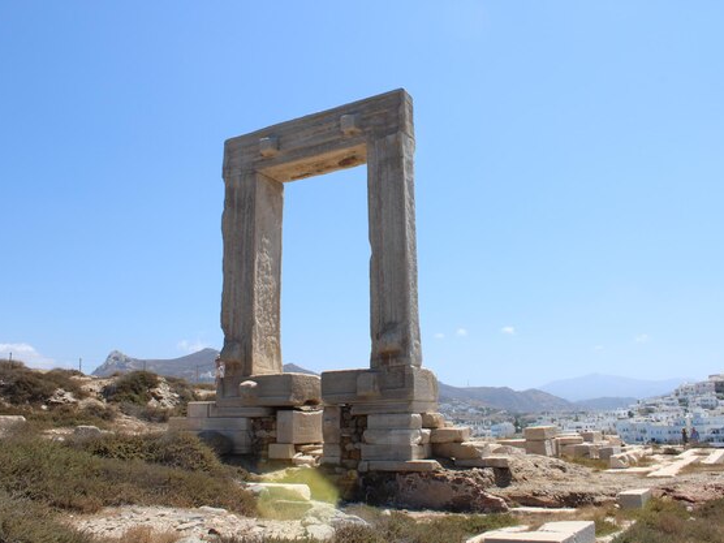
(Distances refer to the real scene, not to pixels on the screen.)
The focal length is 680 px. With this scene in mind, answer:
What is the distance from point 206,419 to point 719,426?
166 feet

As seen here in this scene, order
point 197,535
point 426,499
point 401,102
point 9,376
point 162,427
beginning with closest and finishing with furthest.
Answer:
point 197,535 → point 426,499 → point 401,102 → point 162,427 → point 9,376

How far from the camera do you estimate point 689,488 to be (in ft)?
31.8

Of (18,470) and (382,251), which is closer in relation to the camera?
(18,470)

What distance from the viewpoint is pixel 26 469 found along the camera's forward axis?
257 inches

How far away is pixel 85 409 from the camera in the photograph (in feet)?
73.6

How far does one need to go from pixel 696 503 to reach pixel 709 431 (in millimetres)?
47899

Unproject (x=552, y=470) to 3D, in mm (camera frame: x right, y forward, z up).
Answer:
(3091, 10940, -3226)

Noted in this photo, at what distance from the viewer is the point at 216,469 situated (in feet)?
29.9

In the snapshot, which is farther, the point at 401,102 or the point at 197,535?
the point at 401,102

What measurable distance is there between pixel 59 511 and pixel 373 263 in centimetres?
651

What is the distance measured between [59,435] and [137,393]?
663 inches

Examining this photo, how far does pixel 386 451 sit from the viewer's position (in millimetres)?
10252

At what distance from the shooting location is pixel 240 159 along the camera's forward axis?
13.4 m

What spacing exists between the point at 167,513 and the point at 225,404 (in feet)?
19.4

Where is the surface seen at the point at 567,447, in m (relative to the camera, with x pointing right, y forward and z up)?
(5.31, 17.48, -4.55)

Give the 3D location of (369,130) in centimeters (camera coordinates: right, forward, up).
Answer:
(13, 1184, 245)

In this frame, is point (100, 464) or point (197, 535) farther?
point (100, 464)

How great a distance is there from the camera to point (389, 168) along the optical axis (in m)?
11.4

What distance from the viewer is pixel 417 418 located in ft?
33.8

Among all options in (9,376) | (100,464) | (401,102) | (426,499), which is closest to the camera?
(100,464)

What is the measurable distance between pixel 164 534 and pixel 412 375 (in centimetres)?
550

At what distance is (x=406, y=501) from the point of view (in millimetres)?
9722
